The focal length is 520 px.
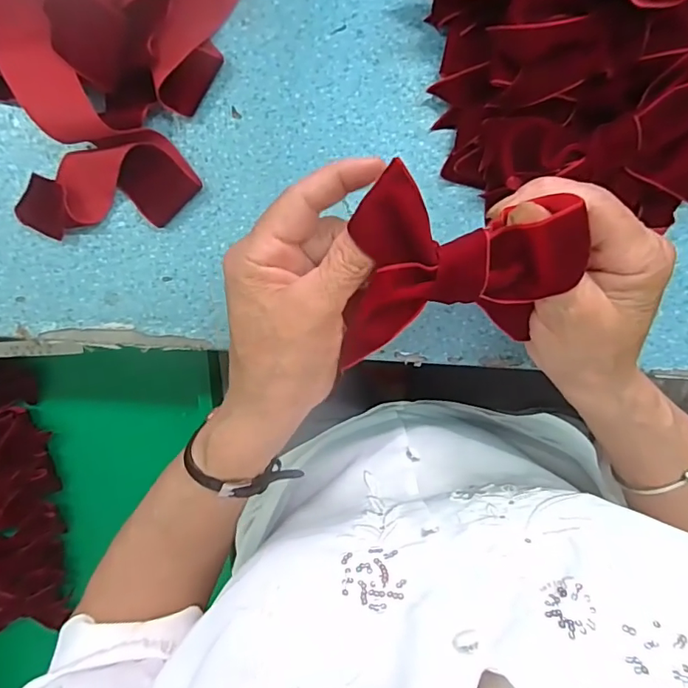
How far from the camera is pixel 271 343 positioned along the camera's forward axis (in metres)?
0.228

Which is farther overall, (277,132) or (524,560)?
(277,132)

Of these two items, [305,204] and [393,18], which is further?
[393,18]

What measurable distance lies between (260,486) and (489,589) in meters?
0.123

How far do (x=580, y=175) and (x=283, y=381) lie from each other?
0.196 meters

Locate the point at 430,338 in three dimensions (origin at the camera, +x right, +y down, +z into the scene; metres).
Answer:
(0.055, -0.004, 0.327)

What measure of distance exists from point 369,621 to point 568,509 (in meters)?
0.110

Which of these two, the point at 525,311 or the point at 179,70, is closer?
the point at 525,311

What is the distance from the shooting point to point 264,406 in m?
0.237

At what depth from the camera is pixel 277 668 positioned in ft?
0.673

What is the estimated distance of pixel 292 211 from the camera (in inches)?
9.18

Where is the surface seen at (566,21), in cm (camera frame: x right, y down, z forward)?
(10.8, -15.7, 25.1)

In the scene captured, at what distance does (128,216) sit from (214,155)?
6.8 centimetres

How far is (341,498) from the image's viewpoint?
313 millimetres

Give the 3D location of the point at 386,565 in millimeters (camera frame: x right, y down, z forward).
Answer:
(20, 104, 241)

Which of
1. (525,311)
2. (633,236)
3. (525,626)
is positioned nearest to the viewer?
(525,626)

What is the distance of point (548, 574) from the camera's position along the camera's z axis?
220 mm

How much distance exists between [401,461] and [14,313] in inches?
10.70

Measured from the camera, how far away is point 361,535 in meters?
0.263

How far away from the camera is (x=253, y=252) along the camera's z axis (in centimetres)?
23.3

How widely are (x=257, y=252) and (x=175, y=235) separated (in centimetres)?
12.0

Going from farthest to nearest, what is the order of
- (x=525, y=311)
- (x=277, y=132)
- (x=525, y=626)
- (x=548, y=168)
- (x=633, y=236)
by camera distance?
(x=277, y=132), (x=548, y=168), (x=525, y=311), (x=633, y=236), (x=525, y=626)

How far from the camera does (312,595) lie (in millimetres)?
230
